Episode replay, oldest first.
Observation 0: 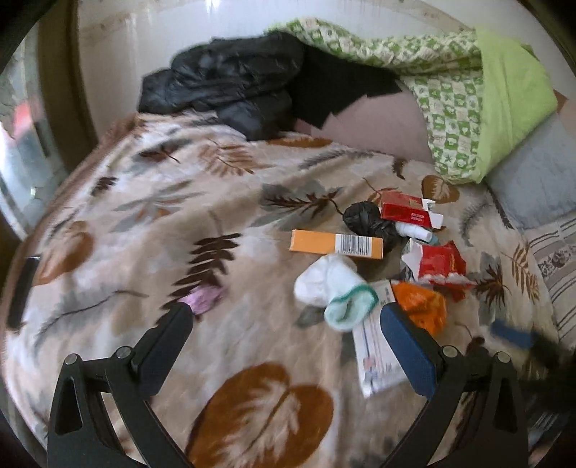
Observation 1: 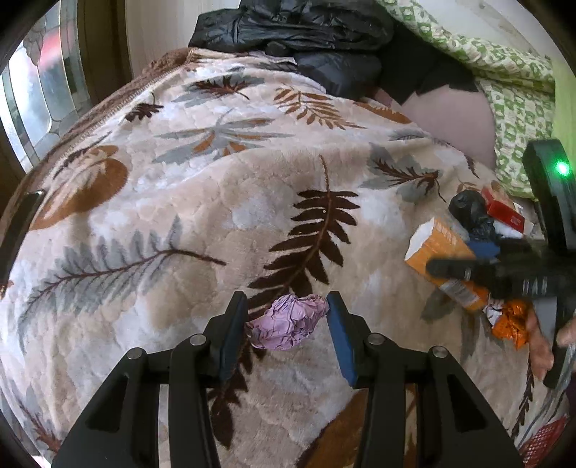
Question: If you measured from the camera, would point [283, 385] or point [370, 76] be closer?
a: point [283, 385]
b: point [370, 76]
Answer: a

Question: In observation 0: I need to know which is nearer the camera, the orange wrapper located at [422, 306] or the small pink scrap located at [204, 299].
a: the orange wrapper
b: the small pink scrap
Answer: a

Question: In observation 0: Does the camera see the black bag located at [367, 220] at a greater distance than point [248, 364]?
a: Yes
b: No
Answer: a

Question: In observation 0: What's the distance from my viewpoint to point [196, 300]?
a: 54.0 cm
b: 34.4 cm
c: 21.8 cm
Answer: c

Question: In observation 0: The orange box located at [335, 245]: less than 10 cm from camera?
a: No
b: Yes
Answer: a

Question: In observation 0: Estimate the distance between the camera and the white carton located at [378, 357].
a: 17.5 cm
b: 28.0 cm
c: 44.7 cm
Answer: a

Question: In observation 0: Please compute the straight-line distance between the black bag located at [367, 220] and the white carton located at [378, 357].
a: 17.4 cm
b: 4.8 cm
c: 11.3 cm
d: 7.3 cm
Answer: a

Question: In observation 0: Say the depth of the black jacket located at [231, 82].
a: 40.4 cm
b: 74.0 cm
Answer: a

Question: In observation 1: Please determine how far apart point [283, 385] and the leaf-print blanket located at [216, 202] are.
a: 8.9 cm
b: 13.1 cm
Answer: b

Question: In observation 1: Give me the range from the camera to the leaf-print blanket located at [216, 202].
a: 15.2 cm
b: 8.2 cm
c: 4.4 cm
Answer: a

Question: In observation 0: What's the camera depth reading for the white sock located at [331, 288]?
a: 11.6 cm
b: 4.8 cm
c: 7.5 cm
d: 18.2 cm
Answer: d

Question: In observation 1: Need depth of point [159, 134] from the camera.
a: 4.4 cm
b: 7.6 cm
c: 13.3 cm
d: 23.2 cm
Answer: d

